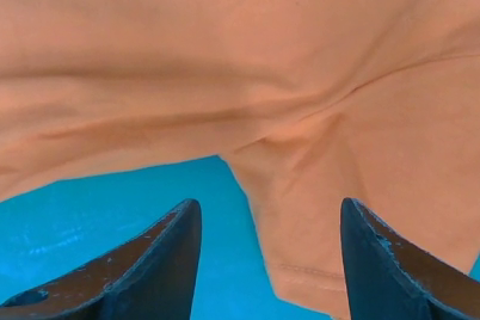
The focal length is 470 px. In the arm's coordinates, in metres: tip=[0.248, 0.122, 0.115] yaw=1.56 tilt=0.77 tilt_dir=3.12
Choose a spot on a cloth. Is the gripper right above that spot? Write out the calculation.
Cloth: at (370, 28)
Going straight down, the gripper lands at: (270, 165)
Offset right in the image: about 0.050 m
Offset up in the image: about 0.070 m
Image right, in the arm's axes = (cos(yaw), sin(yaw)) = (cos(1.56), sin(1.56)) = (0.011, 1.000)
Image up, in the arm's axes = (-sin(yaw), cos(yaw)) = (-1.000, 0.011)
Move = offset right * image right + offset up * image up = 0.050 * (0.011, 1.000) + 0.070 * (-1.000, 0.011) = (-0.069, 0.051) m
New position = tip + move = (0.248, 0.122) + (-0.069, 0.051) = (0.179, 0.173) m
Distance to move = sqrt((-0.069)^2 + 0.051^2) = 0.086 m
Lined up (within 0.02 m)? 0.086 >= 0.02, so no
